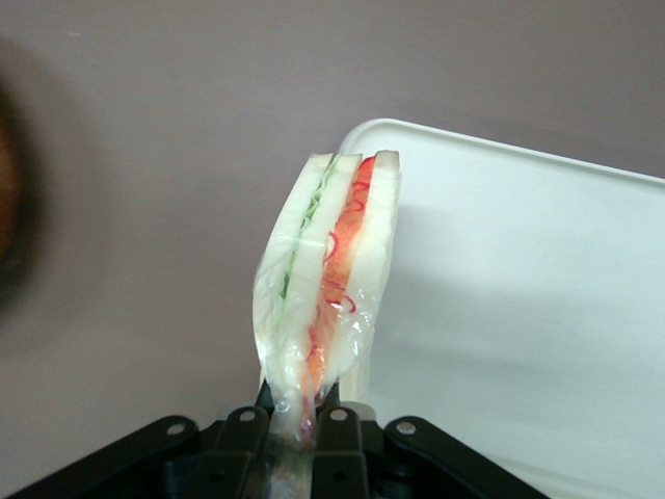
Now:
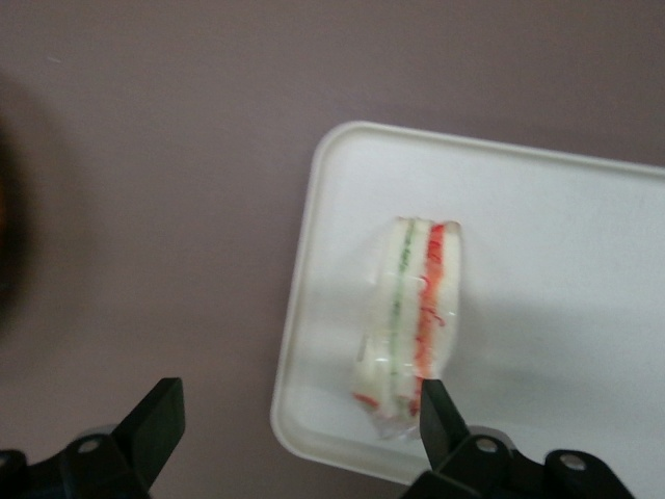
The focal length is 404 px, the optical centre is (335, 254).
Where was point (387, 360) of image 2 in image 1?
moved
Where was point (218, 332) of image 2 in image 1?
[236, 314]
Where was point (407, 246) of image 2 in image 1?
moved
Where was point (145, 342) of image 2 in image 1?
[162, 322]
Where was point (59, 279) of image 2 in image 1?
[75, 257]
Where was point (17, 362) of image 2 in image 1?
[29, 337]
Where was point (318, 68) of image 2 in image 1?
[347, 61]
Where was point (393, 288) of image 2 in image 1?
moved
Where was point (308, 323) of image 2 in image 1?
hidden
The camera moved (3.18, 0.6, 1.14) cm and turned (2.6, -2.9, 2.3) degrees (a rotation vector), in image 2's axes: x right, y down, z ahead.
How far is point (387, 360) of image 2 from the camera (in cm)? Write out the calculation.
In image 1: it moved, so can't triangulate
Depth by eye ≈ 23.7 cm
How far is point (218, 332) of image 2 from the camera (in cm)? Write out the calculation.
In image 1: (236, 314)
Lens distortion: small
Without the rotation = (236, 314) rotated by (-2.6, 2.9, -2.3) degrees = (260, 336)
Shift in x = 260 − 218 = 42 px
Pixels from centre = 260 − 335 = -75 px
Depth = (focal length × move right − pixels from centre × move ahead) ÷ shift = (404 × 3.18 − (-75) × 1.14) ÷ 42 = (1284.72 − (-85.5)) ÷ 42 = 1370.22 ÷ 42 = 32.6 cm
